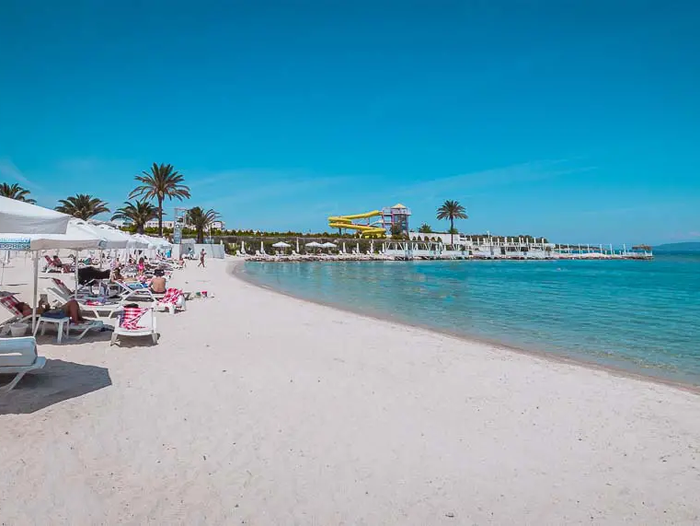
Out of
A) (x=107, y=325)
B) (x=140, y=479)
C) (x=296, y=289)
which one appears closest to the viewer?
(x=140, y=479)

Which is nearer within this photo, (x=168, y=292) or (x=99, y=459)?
(x=99, y=459)

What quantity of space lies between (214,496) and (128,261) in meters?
30.1

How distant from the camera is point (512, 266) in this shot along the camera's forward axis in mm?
59968

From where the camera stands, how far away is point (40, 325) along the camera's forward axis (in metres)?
7.59

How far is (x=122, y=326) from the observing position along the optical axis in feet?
23.5

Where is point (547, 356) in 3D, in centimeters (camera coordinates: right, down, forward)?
(357, 168, 807)

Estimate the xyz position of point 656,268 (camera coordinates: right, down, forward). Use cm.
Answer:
(4095, 76, 5862)

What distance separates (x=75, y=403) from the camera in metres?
4.57

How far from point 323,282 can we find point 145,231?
34814 mm

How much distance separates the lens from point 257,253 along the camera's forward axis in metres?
62.4

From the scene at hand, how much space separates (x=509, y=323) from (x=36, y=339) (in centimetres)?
1007

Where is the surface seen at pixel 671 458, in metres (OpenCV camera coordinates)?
(2.69, 1.63, 3.65)

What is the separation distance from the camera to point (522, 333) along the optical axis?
10596 mm

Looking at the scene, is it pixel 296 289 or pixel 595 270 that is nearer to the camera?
pixel 296 289

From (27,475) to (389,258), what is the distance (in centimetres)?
7026

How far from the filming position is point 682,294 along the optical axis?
22.5 m

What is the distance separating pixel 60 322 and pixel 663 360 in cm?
999

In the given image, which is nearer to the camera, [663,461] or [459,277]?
[663,461]

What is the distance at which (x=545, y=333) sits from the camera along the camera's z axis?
34.9 ft

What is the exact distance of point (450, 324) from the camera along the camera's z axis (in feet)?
38.8

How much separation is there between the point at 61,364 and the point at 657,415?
22.7 ft

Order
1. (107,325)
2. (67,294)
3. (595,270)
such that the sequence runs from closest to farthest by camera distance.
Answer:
(107,325) < (67,294) < (595,270)
